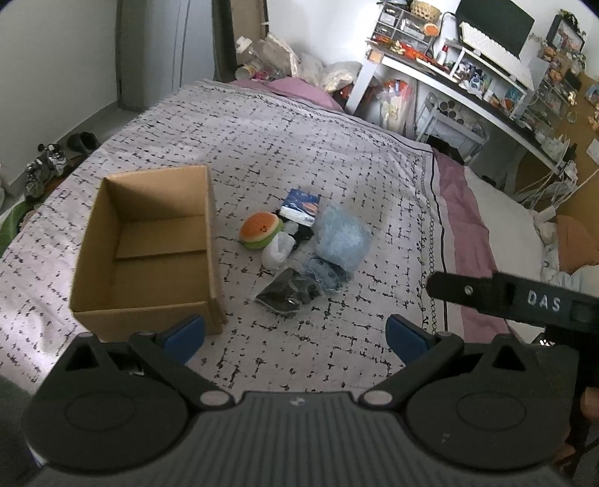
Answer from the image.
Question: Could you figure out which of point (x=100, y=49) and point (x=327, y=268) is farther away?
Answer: point (x=100, y=49)

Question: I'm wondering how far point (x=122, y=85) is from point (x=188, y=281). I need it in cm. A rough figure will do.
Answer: 169 centimeters

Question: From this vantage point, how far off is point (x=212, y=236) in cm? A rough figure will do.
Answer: 31 centimeters

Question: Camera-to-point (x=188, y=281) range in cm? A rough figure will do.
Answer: 34 centimeters

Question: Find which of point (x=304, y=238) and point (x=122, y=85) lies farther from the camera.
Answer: point (x=122, y=85)

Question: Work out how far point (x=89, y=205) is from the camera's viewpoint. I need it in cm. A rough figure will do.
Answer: 37 centimeters

